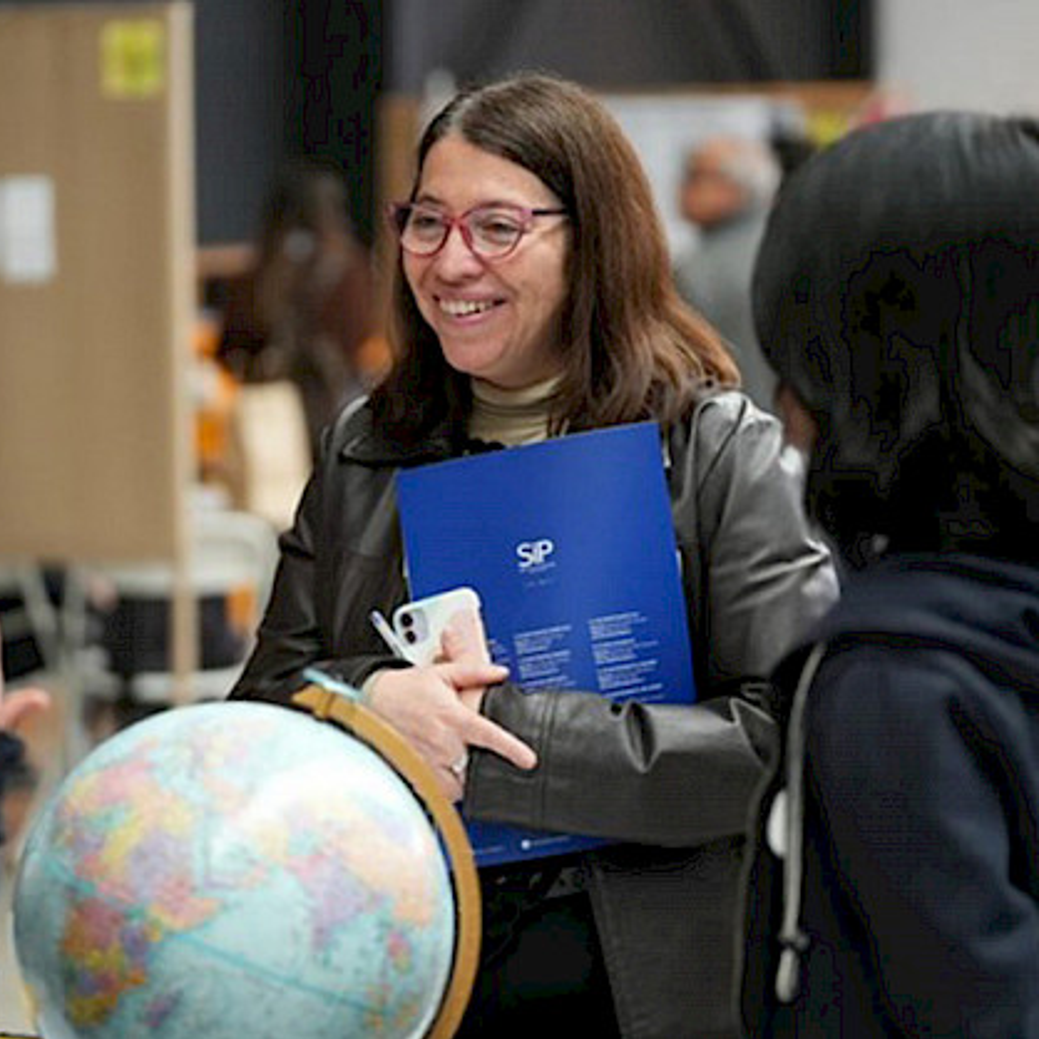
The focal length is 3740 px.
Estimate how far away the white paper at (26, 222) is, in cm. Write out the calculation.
Endpoints: (29, 175), (28, 283)
Physical span ≈ 26.3 cm
Apparent span = sqrt((29 - 28)^2 + (283 - 175)^2) = 108 px
Distance = focal length * physical span / apparent span = 3740 * 26.3 / 108 = 910.8 cm
